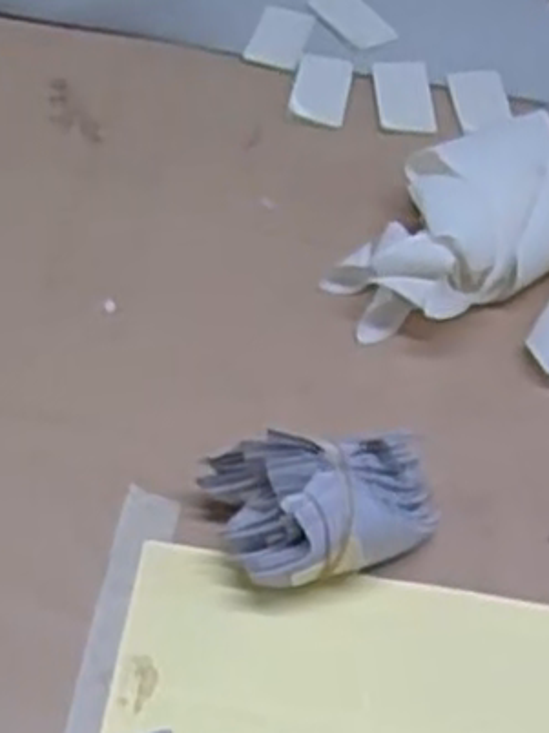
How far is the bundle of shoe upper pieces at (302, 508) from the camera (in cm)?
47.7
